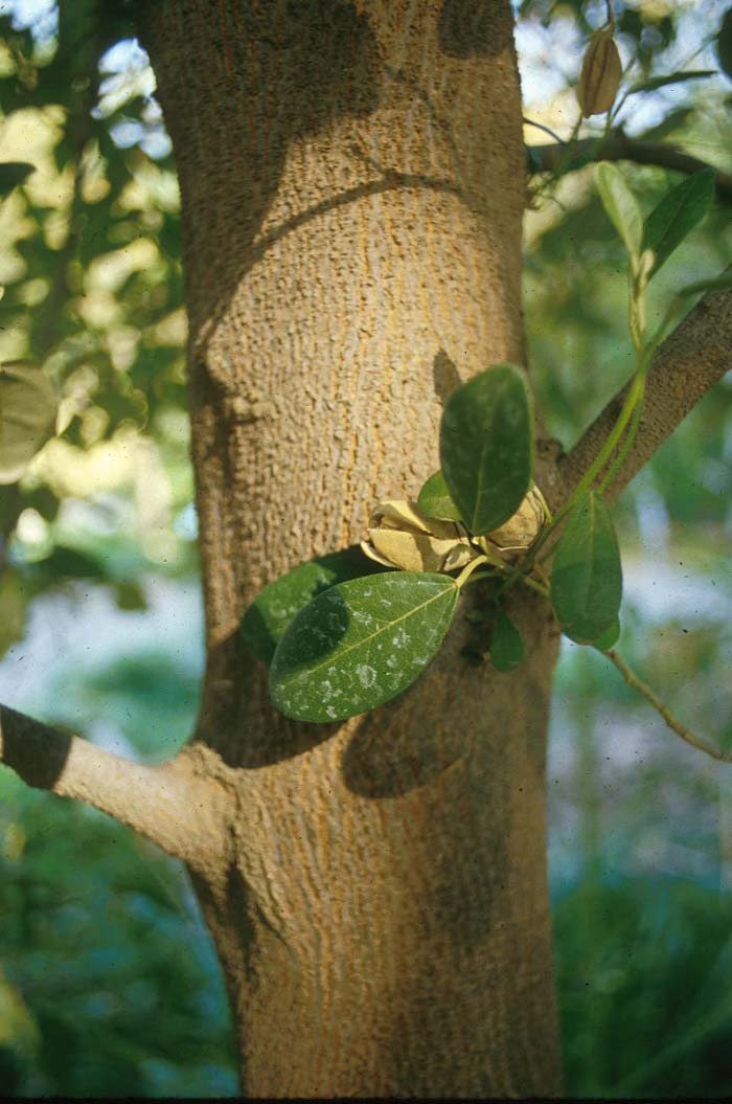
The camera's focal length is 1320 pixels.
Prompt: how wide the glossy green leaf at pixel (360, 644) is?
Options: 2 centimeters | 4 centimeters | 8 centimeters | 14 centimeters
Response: 4 centimeters

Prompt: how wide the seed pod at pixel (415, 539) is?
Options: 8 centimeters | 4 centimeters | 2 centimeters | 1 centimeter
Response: 2 centimeters

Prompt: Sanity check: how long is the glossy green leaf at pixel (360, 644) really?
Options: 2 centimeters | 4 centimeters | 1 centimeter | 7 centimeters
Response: 7 centimeters

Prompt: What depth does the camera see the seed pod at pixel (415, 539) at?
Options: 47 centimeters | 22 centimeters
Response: 47 centimeters

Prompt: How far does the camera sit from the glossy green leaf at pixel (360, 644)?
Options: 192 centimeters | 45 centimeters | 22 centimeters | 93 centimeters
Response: 45 centimeters

